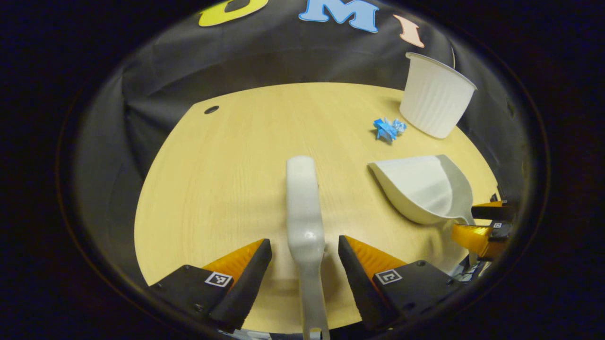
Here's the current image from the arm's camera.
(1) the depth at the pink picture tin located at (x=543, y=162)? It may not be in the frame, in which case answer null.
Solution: null
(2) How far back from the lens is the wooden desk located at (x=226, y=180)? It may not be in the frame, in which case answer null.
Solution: 233 millimeters
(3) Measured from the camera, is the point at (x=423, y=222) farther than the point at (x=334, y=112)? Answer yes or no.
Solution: No
